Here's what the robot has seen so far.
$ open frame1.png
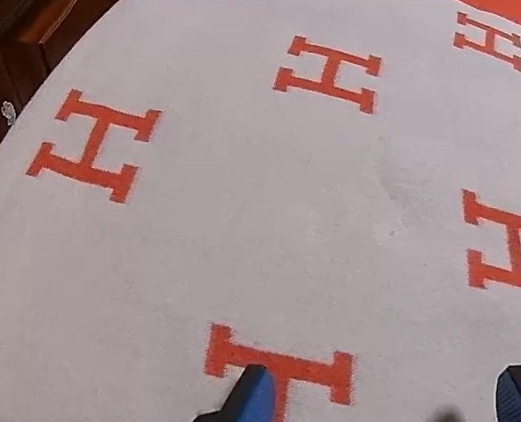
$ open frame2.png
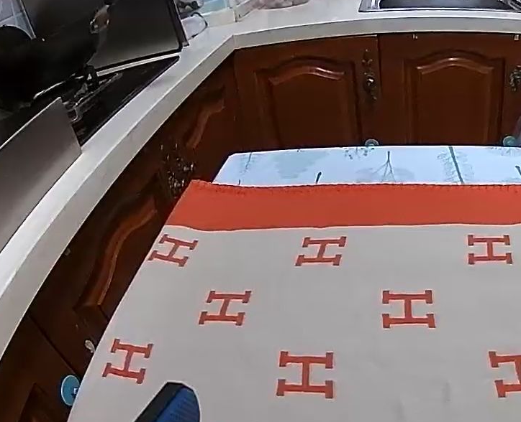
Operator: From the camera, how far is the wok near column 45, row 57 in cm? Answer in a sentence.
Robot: It's roughly 72.1 cm from the lens.
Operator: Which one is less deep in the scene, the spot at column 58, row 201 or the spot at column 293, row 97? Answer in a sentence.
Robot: The spot at column 58, row 201 is closer to the camera.
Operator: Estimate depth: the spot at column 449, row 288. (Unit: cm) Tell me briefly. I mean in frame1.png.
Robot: Roughly 14.7 cm.
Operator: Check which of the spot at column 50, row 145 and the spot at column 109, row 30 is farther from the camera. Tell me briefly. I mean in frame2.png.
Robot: The spot at column 109, row 30, by depth.
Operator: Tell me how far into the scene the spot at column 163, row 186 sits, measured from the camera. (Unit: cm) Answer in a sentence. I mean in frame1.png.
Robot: It's roughly 16.4 cm from the lens.
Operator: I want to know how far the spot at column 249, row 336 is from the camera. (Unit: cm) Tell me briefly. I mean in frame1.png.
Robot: About 13.6 cm from the camera.
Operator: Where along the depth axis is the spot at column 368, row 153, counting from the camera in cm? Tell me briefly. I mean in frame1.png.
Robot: 17.8 cm from the camera.
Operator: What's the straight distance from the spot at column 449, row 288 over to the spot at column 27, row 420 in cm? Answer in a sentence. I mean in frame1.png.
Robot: The distance is about 15.4 cm.
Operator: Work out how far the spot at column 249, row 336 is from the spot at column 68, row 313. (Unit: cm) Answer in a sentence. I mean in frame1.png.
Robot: That's roughly 6.2 cm.
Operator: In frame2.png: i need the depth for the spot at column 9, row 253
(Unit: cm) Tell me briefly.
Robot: Looks like 44.0 cm.
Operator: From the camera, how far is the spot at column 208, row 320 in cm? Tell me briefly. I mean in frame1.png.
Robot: Around 13.8 cm.
